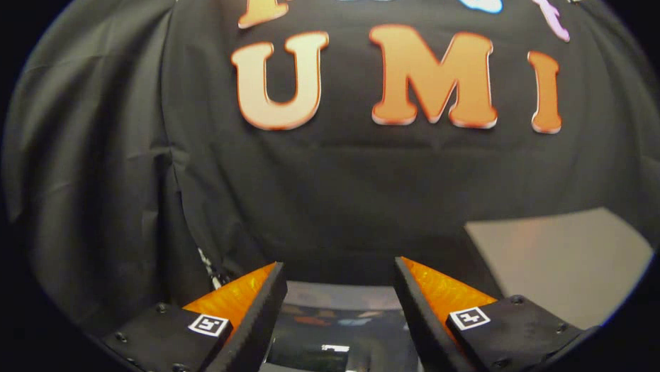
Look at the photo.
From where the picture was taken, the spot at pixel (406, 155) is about 63.3 cm away.
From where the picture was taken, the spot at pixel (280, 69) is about 62.0 cm away.
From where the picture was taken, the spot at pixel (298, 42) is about 57.3 cm away.
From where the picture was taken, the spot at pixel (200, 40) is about 62.8 cm away.
